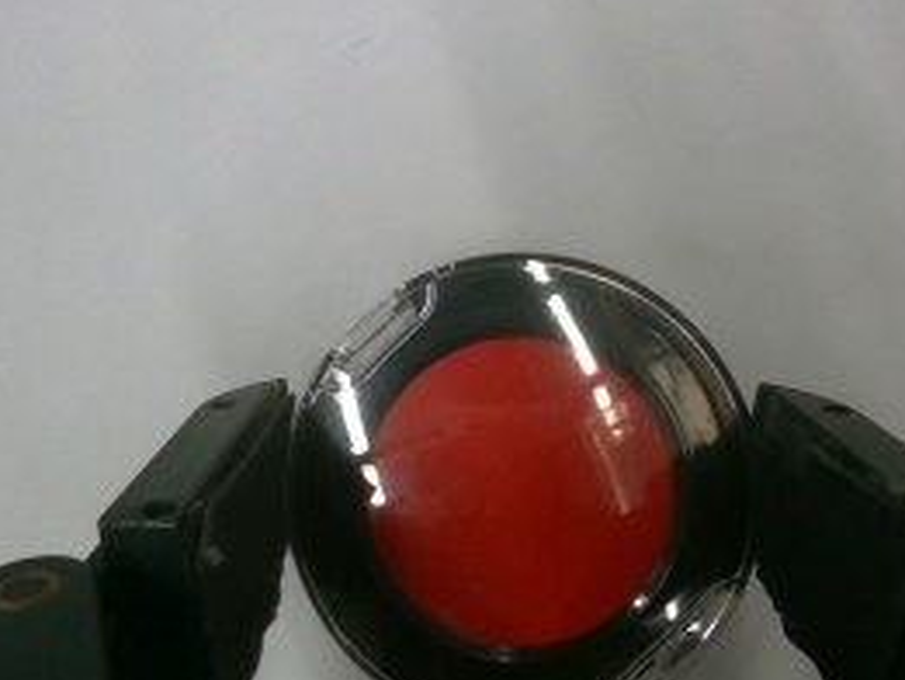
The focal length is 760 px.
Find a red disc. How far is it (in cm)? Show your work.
Position in the image: (521, 480)
Opposite edges: (503, 338), (539, 645)
Size in the image = sqrt((539 - 503)^2 + (645 - 338)^2) = 309 px
Real size: about 3.5 cm
Distance from the camera = focal length * real size / size in the image = 760 * 3.5 / 309 = 8.6 cm
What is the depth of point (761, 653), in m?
0.119
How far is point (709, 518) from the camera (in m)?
0.087
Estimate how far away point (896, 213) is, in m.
0.122
